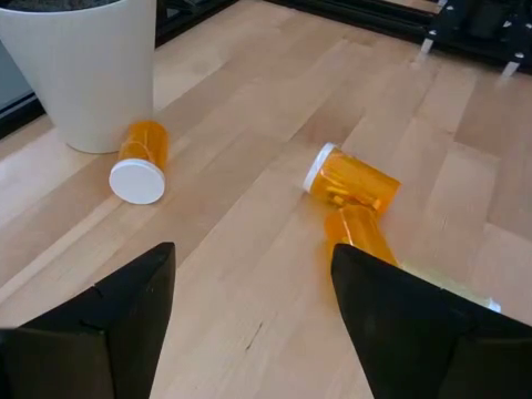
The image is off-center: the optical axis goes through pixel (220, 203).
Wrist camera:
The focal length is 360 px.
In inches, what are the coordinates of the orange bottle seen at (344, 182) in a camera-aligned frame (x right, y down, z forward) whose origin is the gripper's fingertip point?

(3.6, -1.4, 7.3)

